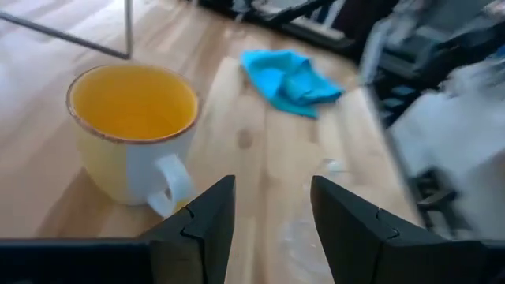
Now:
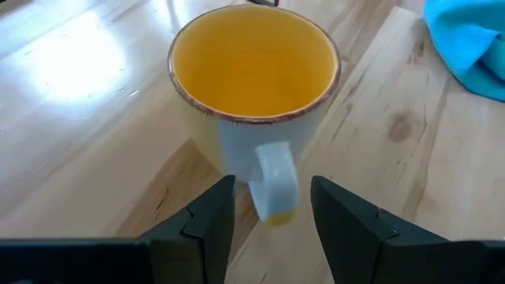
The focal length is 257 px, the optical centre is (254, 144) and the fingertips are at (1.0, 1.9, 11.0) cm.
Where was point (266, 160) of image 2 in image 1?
[166, 169]
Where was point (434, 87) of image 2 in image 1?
[259, 109]
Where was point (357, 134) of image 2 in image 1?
[218, 148]
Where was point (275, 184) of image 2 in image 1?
[177, 186]
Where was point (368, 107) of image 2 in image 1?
[221, 128]
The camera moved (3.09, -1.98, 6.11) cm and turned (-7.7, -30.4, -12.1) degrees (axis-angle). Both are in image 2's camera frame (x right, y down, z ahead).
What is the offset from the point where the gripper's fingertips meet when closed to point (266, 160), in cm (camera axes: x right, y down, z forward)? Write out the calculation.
In image 1: (166, 169)
Lens distortion: small
Without the rotation = (166, 169) rotated by (7.7, 30.4, 12.1) degrees = (306, 130)
Disparity in x = 306 - 266 = 40 px
Pixels from centre = 306 - 254 = 52 px
Depth = (focal length * move right - pixels from centre * move ahead) / disparity = (257 * 3.09 - 52 * 6.11) / 40 = (794.13 - 317.72) / 40 = 476.41 / 40 = 11.9 cm
Right of the camera = (x - centre x) * depth / focal length = (266 - 254) * 11.9 / 257 = 0.6 cm
Down from the camera = (y - centre y) * depth / focal length = (160 - 144) * 11.9 / 257 = 0.7 cm
From the fingertips = (right, down, depth) - fingertips = (0.6, 0.7, 11.9) - (1.0, 1.9, 11.0) = (-0.4, -1.2, 0.9) cm
If I closed now, would that point be between the fingertips? maybe
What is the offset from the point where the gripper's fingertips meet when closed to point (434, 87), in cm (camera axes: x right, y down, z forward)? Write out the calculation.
In image 1: (259, 109)
Lens distortion: small
Without the rotation = (259, 109) rotated by (7.7, 30.4, 12.1) degrees = (427, 81)
Disparity in x = 427 - 434 = -7 px, too small to triangulate
Depth by eye: about 27.4 cm
Right of the camera: about 19.5 cm
Down from the camera: about -6.1 cm
From the fingertips = (right, down, depth) - fingertips = (19.5, -6.1, 27.4) - (1.0, 1.9, 11.0) = (18.5, -8.0, 16.4) cm
If I closed now, would that point be between the fingertips? no
